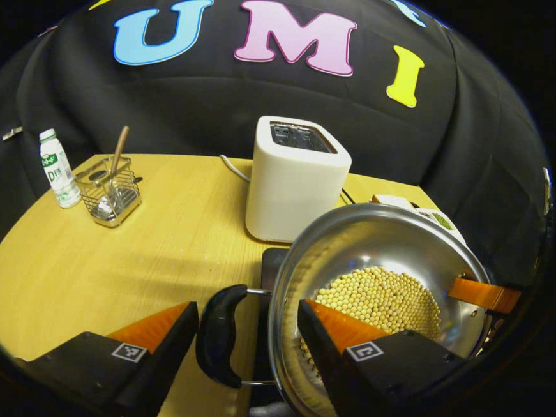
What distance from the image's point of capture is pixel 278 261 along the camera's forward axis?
224mm

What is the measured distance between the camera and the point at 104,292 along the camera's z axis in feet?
0.583

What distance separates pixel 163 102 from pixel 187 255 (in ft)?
1.795

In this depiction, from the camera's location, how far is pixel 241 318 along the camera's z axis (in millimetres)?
206

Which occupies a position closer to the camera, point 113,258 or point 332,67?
point 113,258

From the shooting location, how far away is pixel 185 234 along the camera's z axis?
0.994 ft

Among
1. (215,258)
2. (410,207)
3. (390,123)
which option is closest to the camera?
(215,258)

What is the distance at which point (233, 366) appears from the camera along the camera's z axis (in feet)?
0.503

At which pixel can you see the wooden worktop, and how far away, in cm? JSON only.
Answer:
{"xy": [94, 266], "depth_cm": 20.2}

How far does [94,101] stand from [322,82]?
0.753 metres

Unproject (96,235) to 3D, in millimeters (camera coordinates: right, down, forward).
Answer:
(-311, 53, 246)

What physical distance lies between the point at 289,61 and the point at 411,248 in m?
0.603

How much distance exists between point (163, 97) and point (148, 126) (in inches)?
4.79

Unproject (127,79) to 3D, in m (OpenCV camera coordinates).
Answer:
(-0.447, -0.478, 0.386)

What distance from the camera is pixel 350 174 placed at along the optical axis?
22.60 inches

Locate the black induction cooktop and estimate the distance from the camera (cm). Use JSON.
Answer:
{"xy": [272, 262], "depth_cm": 22.2}

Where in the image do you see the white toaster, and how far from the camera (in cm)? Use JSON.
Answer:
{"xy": [295, 175], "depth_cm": 23.5}

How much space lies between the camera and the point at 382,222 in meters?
0.222

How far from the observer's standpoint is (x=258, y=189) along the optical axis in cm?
26.0

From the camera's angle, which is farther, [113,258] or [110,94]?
[110,94]
